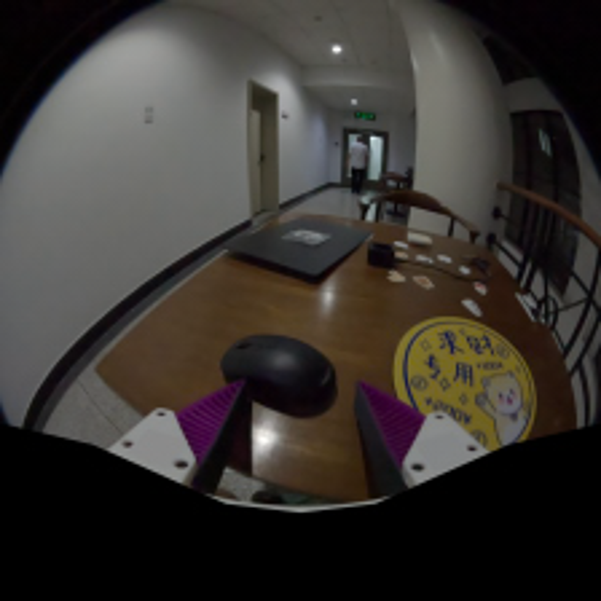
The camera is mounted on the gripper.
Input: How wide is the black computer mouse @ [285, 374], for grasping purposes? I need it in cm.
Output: 6.0 cm
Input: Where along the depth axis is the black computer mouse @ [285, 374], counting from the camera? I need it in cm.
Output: 17.8 cm
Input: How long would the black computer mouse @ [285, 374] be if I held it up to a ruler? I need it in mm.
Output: 105 mm
